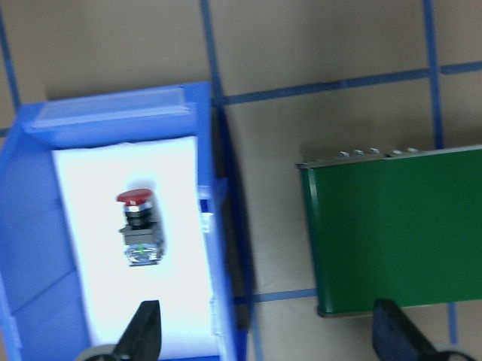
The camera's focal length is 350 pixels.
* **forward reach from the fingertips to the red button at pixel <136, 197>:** 20.1 cm
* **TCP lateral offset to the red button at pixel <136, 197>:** 12.3 cm left
